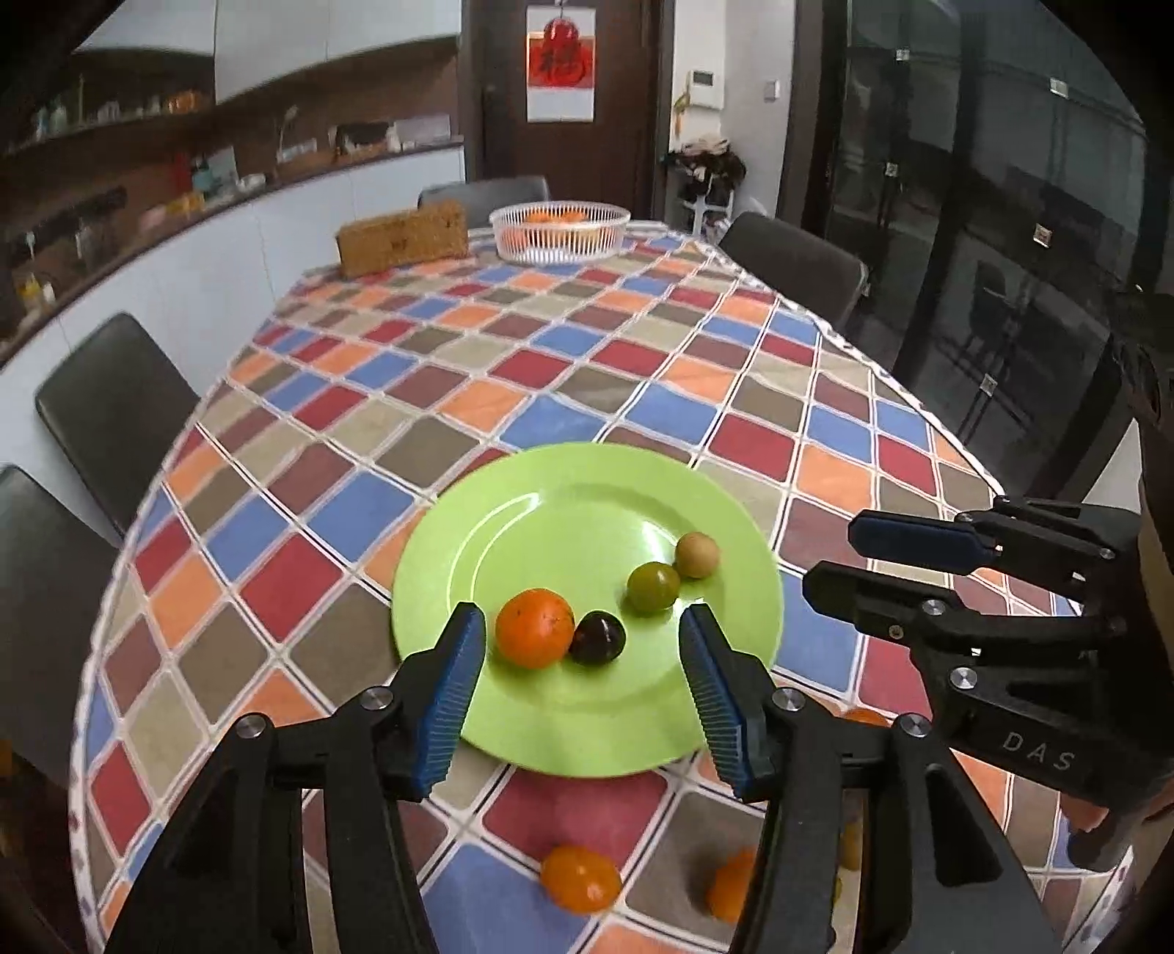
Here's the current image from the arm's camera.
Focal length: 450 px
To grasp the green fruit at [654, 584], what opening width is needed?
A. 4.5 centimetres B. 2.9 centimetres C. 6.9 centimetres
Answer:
B. 2.9 centimetres
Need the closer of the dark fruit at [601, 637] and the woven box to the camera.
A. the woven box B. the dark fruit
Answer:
B. the dark fruit
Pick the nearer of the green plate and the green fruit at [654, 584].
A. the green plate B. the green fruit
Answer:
B. the green fruit
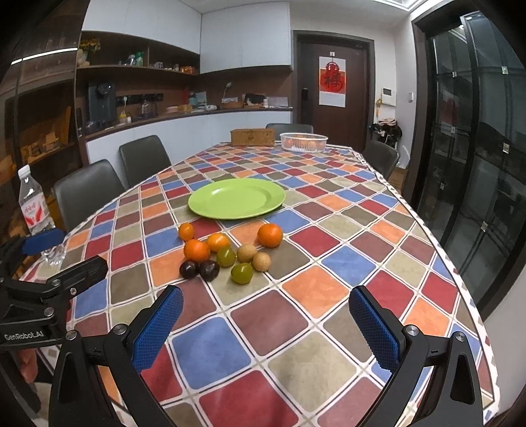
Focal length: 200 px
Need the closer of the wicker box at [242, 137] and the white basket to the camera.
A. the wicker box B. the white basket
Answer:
B. the white basket
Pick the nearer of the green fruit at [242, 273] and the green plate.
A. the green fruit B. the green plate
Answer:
A. the green fruit
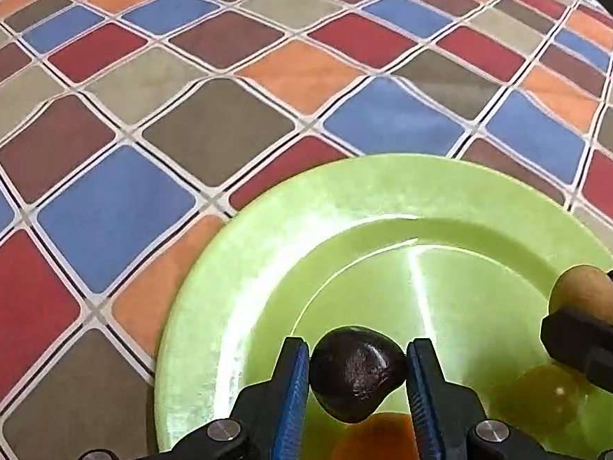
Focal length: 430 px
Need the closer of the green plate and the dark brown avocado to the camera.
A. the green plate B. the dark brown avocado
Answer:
B. the dark brown avocado
